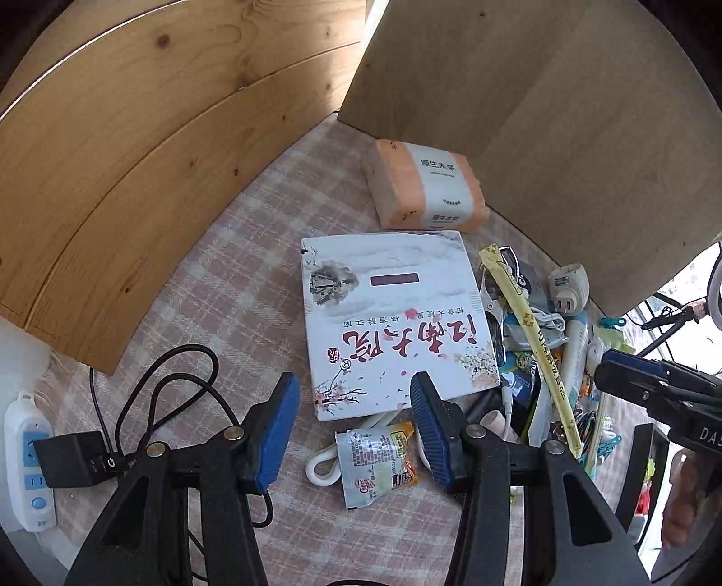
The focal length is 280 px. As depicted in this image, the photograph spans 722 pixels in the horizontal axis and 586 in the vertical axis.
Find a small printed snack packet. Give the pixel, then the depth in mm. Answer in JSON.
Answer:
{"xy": [377, 460], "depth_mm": 150}

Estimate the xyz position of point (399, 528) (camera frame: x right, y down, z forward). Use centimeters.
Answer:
(3.1, 16.4, 15.2)

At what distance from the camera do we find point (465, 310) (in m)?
0.166

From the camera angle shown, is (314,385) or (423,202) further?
(423,202)

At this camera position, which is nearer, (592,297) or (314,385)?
(314,385)

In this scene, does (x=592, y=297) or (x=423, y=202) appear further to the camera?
(x=592, y=297)

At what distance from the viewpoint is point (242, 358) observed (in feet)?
0.550

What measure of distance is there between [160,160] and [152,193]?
2.0 centimetres

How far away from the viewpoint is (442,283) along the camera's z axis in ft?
0.560

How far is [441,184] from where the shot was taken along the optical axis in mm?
212

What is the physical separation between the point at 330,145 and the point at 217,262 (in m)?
0.172

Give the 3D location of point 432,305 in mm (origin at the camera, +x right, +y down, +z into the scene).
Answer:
(46, 1, 164)

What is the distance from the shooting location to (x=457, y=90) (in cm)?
20.4

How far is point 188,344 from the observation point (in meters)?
0.157

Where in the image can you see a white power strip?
[27,455]

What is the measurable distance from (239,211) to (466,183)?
20.0 cm

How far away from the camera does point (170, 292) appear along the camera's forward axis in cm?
16.5

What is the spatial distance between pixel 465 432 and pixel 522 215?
303mm

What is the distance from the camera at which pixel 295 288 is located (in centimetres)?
19.4

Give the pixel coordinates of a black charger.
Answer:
(75, 458)
